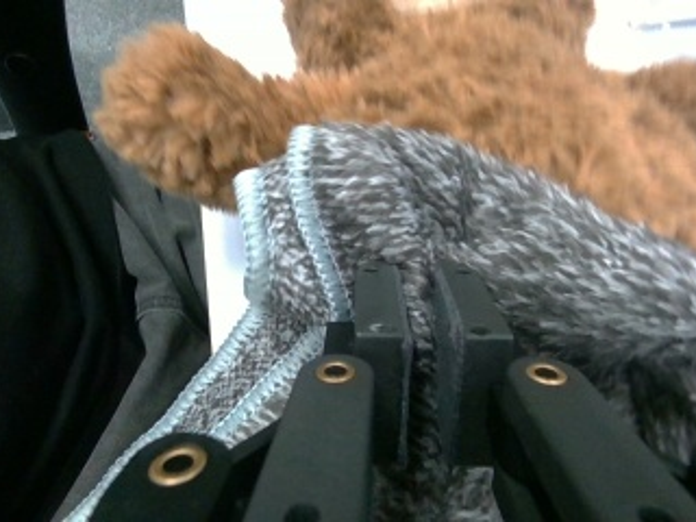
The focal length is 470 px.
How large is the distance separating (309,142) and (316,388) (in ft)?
0.259

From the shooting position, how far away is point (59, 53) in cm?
42.2

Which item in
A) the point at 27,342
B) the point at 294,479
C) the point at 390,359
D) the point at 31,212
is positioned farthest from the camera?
the point at 31,212

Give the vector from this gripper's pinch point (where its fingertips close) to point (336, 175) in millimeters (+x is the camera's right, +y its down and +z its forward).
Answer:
(-16, -29, 11)

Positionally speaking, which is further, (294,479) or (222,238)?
(222,238)

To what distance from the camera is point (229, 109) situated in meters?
0.164

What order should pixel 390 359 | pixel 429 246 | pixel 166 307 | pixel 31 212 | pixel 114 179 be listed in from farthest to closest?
pixel 114 179 > pixel 166 307 > pixel 31 212 > pixel 429 246 > pixel 390 359

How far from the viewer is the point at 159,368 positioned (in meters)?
0.294

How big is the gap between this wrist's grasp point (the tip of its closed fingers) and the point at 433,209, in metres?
0.027

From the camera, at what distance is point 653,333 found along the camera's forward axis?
9.2cm

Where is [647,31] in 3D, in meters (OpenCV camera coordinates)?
(0.205, -0.157, 0.314)

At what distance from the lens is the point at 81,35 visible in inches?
51.54

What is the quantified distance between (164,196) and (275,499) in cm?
34.6

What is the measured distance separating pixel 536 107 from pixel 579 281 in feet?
0.292

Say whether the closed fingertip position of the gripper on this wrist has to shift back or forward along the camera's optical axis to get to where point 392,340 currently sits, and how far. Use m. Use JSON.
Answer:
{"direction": "back", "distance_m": 0.036}

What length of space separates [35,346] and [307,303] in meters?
0.203

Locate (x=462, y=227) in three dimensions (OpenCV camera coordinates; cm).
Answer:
(3.0, -0.9, 12.4)

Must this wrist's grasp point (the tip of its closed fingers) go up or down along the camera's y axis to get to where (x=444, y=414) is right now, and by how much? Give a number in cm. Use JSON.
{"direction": "down", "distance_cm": 2.1}

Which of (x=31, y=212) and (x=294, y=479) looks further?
(x=31, y=212)

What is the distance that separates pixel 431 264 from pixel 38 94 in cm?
46.7

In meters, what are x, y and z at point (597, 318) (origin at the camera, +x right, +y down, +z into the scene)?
(0.052, 0.012, 0.096)

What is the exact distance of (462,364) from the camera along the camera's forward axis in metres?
0.075

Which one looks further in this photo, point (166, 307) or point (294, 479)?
point (166, 307)

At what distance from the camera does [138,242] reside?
32.7 cm

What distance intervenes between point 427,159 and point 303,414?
0.089 metres

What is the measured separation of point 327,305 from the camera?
0.363ft

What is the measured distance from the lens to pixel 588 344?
0.099m
